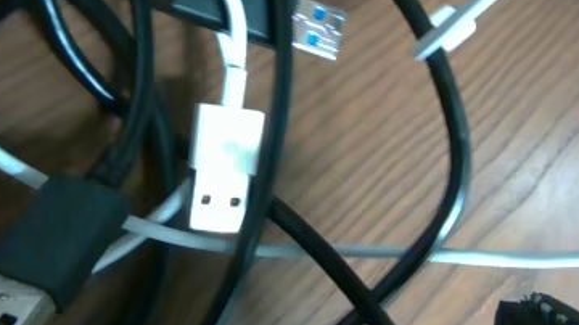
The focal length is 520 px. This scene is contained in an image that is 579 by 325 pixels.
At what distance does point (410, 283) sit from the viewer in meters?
0.156

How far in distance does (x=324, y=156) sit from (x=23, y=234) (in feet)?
0.279

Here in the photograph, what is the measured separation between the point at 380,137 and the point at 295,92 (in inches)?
1.25

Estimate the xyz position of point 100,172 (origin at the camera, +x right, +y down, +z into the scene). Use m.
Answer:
(-0.035, 0.002, 0.095)

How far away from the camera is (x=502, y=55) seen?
0.199m

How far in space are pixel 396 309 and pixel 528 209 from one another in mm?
72

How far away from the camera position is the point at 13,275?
0.076 metres

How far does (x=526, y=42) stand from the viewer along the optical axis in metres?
0.209

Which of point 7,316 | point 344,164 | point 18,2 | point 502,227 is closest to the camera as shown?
point 7,316

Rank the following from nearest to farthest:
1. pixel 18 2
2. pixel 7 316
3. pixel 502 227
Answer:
pixel 7 316
pixel 18 2
pixel 502 227

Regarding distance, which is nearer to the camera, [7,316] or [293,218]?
[7,316]

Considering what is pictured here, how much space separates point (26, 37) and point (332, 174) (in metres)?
0.084

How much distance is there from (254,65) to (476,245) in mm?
94

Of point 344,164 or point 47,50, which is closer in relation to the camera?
point 47,50

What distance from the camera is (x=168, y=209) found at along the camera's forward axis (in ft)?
0.372

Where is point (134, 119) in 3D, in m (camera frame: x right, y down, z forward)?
(-0.033, -0.009, 0.108)

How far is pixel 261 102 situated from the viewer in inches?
5.44

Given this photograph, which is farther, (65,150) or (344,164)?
(344,164)

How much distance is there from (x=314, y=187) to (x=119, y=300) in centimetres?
5.8

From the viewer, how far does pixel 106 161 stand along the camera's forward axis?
0.321ft

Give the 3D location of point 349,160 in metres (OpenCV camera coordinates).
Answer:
(0.017, -0.001, 0.151)

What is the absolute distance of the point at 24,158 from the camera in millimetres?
105

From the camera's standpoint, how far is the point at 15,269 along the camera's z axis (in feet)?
0.250
